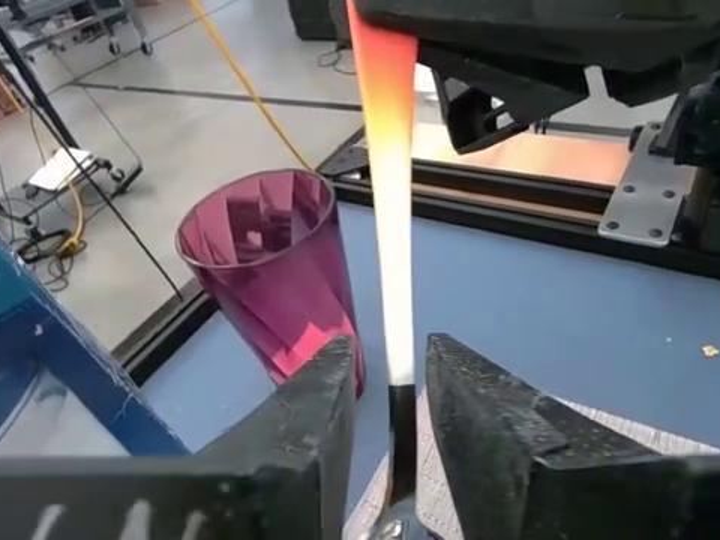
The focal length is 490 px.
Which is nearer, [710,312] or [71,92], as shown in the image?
[710,312]

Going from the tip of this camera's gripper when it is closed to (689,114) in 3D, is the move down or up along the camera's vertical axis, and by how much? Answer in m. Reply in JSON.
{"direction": "up", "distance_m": 0.121}

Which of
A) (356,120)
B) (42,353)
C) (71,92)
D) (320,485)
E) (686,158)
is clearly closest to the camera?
(320,485)

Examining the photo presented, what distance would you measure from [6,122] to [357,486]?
4.339 meters

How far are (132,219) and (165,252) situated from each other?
0.424 m

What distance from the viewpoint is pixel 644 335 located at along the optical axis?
0.344m

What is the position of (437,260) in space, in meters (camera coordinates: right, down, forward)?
(0.071, -0.009, 0.449)

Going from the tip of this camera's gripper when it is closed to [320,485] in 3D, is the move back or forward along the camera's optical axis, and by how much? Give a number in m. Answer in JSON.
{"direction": "back", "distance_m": 0.046}

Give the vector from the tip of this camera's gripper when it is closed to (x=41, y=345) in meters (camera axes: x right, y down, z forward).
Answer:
(-0.118, 0.006, 0.054)

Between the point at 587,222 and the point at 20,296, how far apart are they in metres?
0.407

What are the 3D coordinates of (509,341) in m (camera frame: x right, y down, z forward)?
(0.112, 0.053, 0.364)

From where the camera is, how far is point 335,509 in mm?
76

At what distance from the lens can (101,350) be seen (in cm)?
20.1

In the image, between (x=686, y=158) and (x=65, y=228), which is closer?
(x=686, y=158)

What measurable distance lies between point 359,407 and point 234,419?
0.097 metres

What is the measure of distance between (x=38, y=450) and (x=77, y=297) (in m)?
2.080

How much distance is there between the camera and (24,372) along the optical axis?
157 mm

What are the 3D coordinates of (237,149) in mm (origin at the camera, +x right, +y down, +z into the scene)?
(-679, -668, 2682)

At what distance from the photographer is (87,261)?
7.055 feet

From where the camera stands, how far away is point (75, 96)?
3.986m

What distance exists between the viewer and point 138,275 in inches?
78.17

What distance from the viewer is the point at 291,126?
9.135ft

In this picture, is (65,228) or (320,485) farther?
(65,228)

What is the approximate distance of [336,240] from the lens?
272 millimetres

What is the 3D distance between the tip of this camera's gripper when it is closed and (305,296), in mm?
163

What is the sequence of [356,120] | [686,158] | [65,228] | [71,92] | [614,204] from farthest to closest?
1. [71,92]
2. [356,120]
3. [65,228]
4. [614,204]
5. [686,158]

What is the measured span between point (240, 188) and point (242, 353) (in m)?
0.173
